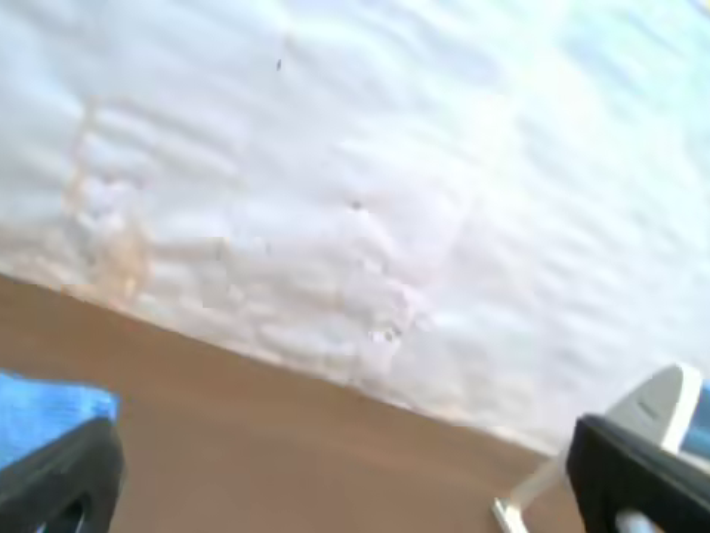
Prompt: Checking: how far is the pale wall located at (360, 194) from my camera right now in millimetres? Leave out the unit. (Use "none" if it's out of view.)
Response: 605

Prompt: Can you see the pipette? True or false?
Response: False

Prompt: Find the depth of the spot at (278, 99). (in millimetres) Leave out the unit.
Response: 551

